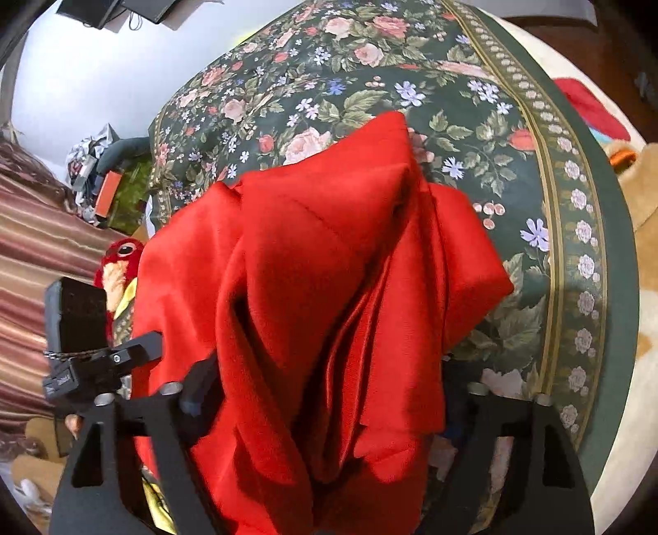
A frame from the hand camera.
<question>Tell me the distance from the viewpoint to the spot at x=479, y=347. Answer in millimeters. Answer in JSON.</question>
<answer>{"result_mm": 96}</answer>
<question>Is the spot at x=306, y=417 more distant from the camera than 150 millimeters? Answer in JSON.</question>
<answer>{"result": false}</answer>
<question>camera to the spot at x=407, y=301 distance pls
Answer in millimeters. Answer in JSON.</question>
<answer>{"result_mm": 77}</answer>
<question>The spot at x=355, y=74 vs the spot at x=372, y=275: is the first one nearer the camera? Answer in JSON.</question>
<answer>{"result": false}</answer>
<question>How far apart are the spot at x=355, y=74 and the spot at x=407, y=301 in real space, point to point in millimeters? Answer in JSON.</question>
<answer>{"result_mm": 195}</answer>
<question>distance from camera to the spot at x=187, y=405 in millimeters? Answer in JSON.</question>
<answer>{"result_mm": 63}</answer>
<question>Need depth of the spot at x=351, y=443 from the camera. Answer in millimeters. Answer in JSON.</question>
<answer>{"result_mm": 70}</answer>
